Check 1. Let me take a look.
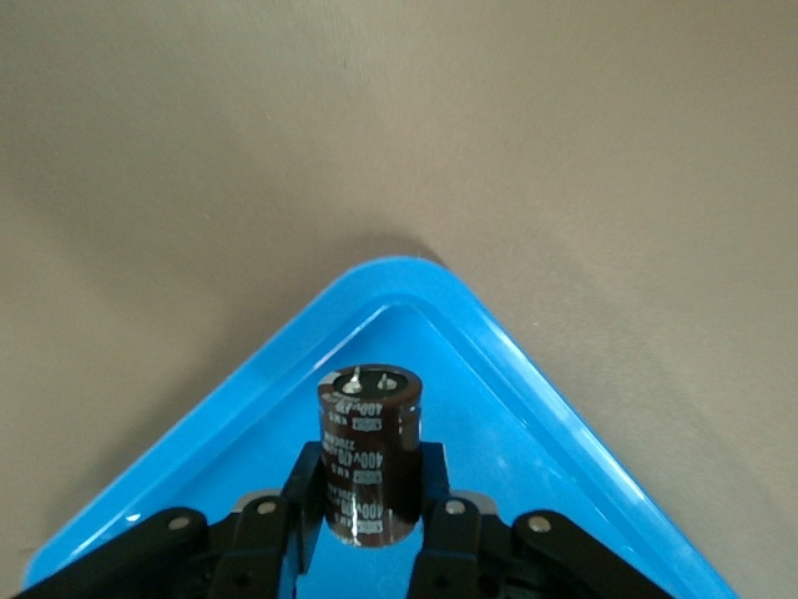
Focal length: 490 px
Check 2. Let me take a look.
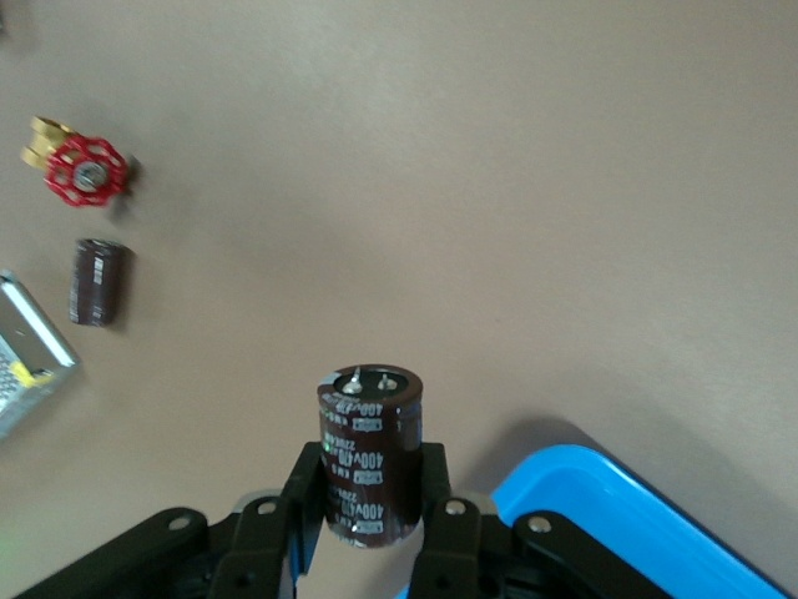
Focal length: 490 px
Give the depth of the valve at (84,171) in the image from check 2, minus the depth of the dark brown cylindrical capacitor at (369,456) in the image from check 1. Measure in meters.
0.199 metres.
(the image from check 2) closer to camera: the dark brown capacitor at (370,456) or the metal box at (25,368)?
The dark brown capacitor.
